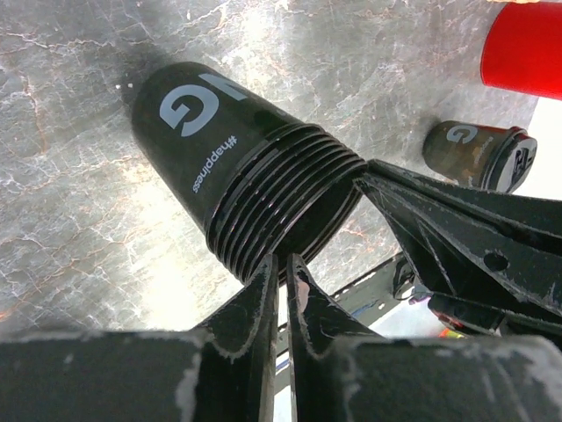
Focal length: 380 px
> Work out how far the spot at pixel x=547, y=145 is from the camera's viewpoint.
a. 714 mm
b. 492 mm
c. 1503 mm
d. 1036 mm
a
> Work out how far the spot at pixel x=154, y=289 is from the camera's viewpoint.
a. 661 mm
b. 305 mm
b
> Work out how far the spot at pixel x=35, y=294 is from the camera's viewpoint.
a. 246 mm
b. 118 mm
a
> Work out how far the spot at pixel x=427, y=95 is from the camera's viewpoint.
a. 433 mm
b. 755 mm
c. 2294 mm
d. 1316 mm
a
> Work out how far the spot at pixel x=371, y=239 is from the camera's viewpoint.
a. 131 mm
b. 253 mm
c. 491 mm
c
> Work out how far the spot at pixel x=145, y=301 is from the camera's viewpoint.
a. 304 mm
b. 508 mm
a
